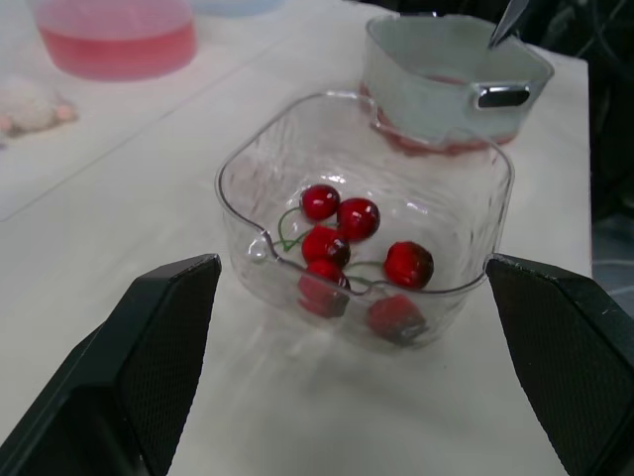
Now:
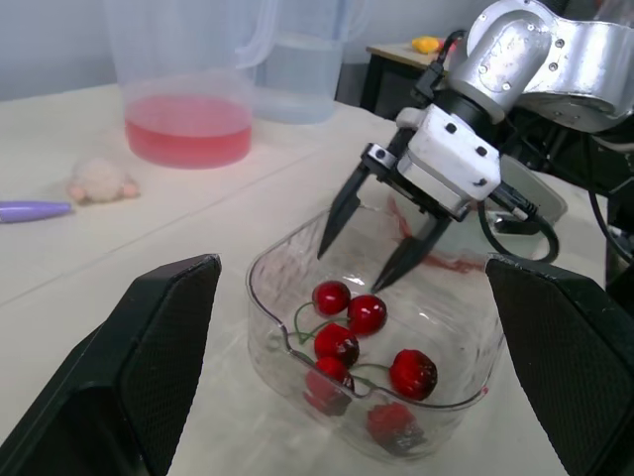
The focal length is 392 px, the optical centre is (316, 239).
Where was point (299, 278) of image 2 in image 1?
[275, 183]
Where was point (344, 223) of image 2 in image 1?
moved
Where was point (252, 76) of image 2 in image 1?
out of view
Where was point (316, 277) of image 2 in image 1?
[293, 179]
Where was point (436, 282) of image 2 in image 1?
[421, 170]
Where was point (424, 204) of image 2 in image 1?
moved
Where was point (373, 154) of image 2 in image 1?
moved
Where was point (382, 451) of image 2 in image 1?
[387, 345]
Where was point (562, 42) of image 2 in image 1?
out of view
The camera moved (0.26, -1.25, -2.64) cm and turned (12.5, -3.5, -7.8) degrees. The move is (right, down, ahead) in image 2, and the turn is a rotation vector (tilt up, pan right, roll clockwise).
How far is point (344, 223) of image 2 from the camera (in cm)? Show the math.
In image 1: it moved, so can't triangulate
Depth ≈ 30.5 cm
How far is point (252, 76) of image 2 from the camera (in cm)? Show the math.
In image 1: out of view, so can't triangulate
Depth ≈ 47.3 cm
